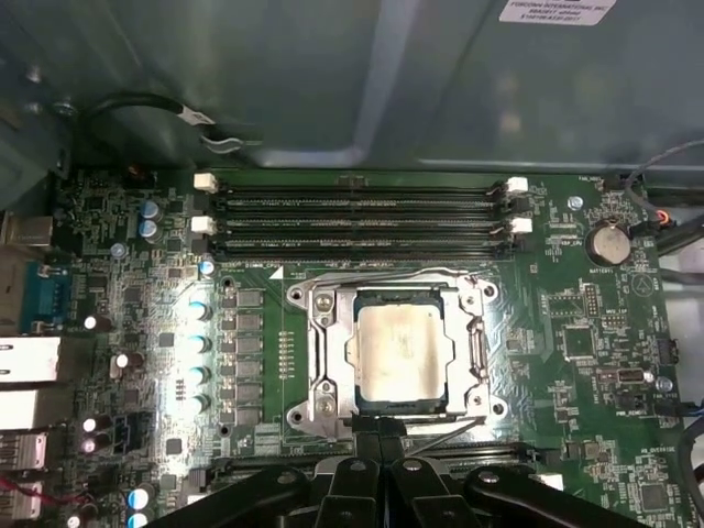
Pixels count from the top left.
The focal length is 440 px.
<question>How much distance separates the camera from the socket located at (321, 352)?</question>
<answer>0.200 m</answer>
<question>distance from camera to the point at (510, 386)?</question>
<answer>0.210 m</answer>
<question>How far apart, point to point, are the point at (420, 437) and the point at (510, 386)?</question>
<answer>0.051 m</answer>
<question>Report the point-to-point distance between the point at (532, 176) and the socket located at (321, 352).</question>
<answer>0.145 m</answer>
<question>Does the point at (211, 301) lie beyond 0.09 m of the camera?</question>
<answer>yes</answer>
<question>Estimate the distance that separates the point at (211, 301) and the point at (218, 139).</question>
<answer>0.074 m</answer>
